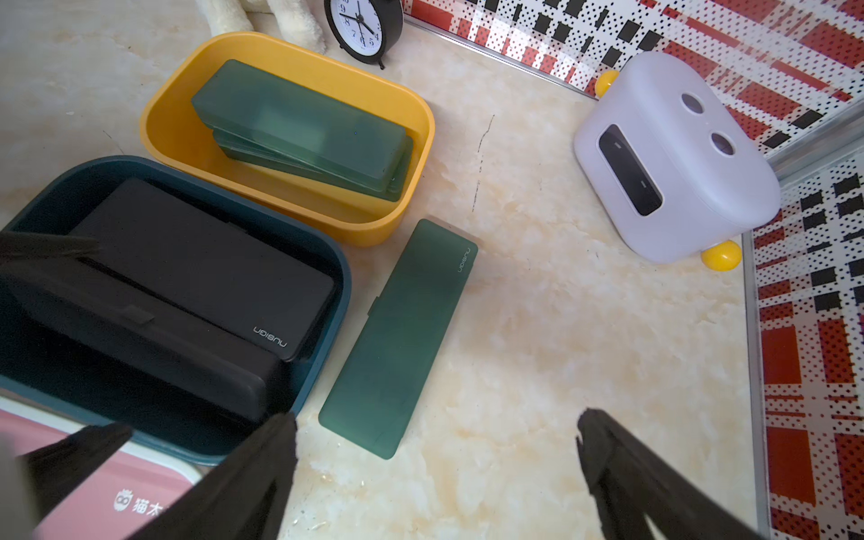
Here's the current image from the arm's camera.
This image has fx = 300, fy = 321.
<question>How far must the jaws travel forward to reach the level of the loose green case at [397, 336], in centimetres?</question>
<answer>15.7 centimetres</answer>
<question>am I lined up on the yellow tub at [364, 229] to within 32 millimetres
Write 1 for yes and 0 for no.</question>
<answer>0</answer>
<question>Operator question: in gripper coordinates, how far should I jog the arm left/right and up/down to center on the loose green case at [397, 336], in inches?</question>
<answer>left by 1.4 inches, down by 3.5 inches</answer>
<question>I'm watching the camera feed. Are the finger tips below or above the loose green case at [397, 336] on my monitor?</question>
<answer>below</answer>
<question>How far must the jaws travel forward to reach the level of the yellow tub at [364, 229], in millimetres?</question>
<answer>187 millimetres</answer>
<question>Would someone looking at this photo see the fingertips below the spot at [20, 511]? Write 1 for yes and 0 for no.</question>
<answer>0</answer>
